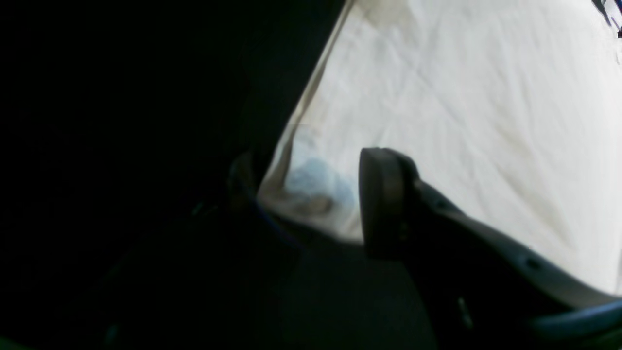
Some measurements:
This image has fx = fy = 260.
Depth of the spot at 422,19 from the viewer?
17.2 cm

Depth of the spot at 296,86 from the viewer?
12.9 cm

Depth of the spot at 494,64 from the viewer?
20.7 cm

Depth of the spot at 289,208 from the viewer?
12.3 cm

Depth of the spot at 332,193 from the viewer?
13.4 cm

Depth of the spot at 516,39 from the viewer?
22.6 cm

